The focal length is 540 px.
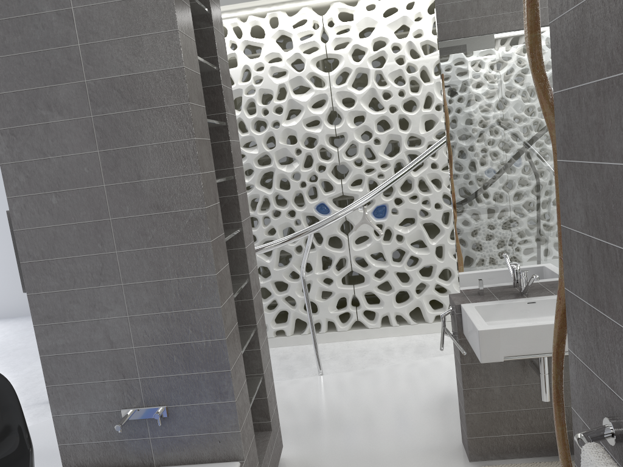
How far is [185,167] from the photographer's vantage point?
207 cm

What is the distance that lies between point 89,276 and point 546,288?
7.11 ft

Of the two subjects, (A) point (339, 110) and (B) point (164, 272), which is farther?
(A) point (339, 110)

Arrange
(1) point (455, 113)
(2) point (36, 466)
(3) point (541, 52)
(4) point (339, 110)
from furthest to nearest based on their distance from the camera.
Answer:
(4) point (339, 110) → (2) point (36, 466) → (1) point (455, 113) → (3) point (541, 52)

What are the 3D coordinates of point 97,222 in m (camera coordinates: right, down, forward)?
(-0.85, -0.04, 2.13)

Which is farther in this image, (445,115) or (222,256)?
(445,115)

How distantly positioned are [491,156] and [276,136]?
8.70 feet

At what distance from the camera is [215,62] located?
101 inches

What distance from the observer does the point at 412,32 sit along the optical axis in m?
4.73

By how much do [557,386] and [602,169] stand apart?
29.1 inches

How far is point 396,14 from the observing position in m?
4.75

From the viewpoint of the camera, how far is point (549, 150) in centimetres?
264

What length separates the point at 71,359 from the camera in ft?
7.34

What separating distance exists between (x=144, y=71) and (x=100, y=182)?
1.51 ft

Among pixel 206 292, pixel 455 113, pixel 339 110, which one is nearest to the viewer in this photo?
pixel 206 292

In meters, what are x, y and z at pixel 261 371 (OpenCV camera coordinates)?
(-0.26, 0.71, 2.79)

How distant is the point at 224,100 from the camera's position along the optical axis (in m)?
2.59

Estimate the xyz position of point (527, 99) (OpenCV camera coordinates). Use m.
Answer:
(1.05, -0.65, 2.61)

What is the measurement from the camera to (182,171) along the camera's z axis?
207cm

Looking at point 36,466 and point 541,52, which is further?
point 36,466

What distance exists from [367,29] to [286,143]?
183cm

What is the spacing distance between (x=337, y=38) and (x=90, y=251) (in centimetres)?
339

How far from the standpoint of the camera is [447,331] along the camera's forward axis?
271cm
